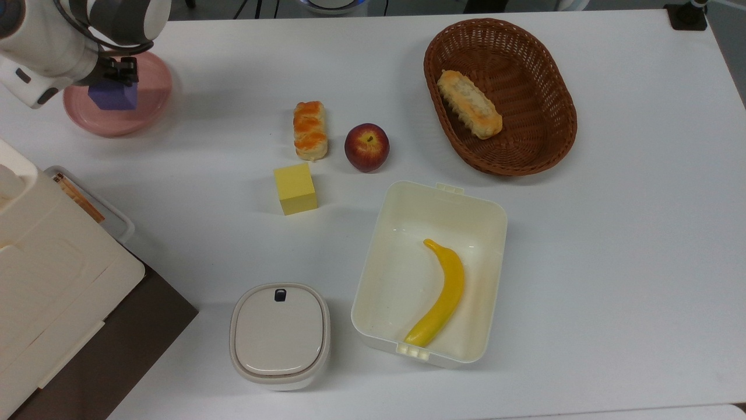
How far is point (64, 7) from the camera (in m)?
0.613
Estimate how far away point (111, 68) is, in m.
0.787
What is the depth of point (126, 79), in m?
0.854
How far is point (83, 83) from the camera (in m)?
0.756
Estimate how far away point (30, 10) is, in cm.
55.6
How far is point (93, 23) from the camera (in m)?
0.614
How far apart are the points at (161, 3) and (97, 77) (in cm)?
21.4
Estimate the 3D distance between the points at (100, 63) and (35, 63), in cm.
13.6
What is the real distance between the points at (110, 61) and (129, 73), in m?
0.030
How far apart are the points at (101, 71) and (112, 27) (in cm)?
18.2
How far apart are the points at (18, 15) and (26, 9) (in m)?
0.011
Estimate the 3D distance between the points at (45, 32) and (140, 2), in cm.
10.9
